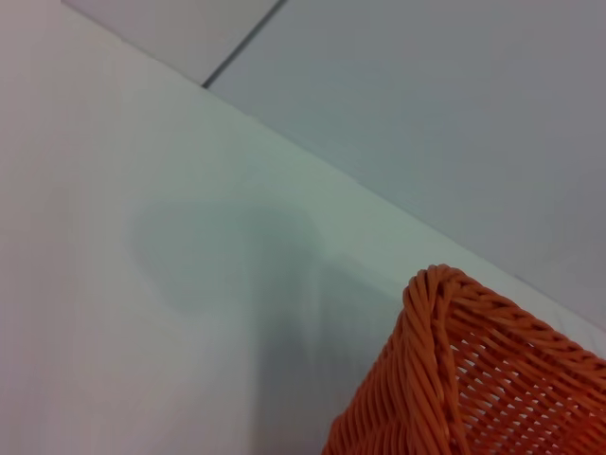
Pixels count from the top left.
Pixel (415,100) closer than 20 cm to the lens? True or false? false
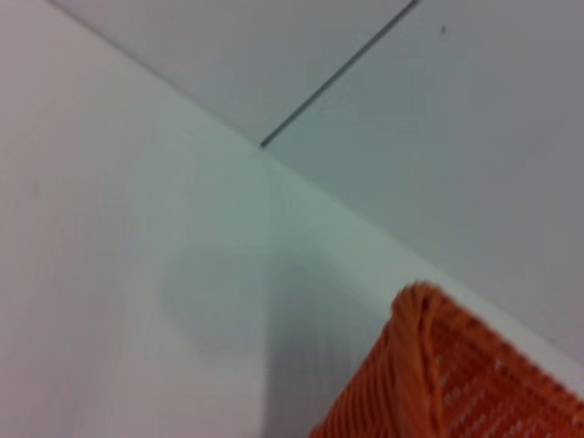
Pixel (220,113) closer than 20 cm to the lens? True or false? false
